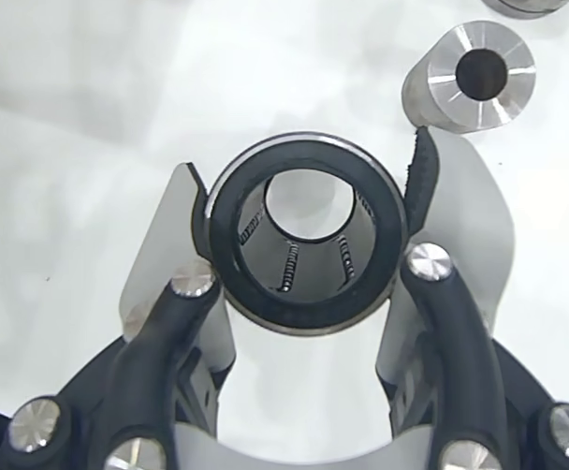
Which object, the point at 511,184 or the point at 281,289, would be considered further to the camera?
the point at 511,184

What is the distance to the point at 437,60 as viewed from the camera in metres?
0.14

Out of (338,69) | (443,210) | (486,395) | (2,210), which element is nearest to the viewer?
(486,395)

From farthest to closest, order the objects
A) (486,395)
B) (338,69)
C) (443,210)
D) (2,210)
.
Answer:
(2,210), (338,69), (443,210), (486,395)

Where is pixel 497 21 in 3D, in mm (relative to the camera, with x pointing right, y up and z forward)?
(95, 96, 182)

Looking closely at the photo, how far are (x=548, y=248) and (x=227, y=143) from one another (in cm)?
15.5

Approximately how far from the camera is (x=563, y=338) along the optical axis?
20.1 cm

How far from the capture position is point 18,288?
222mm

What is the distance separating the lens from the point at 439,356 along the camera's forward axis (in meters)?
0.08

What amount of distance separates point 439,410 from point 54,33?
222mm

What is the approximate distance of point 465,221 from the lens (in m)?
0.09

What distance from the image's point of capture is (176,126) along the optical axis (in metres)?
0.20

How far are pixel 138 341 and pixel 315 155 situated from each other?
5.3cm

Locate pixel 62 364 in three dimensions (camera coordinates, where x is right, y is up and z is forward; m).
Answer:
(-0.105, -0.060, 0.225)

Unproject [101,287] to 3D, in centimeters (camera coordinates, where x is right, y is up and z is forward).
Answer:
(-8.6, -2.4, 21.8)

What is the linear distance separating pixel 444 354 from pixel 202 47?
0.568 ft

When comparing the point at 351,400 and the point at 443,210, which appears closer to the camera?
the point at 443,210

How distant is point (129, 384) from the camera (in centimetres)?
7.8

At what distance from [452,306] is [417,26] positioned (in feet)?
0.50

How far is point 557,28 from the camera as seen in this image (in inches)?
7.01

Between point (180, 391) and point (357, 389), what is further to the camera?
point (357, 389)

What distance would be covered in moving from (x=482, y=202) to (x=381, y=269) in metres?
0.03

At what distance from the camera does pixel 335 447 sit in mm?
219
